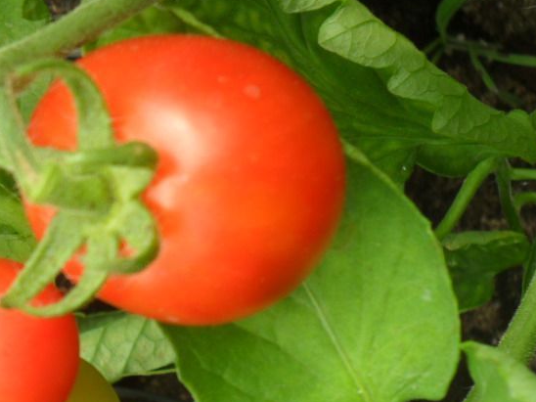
breadth of the ripe red tomato located at [212, 173] - 4.0 cm
the green leaf located at [334, 342] or the ripe red tomato located at [212, 173] nearer camera - the ripe red tomato
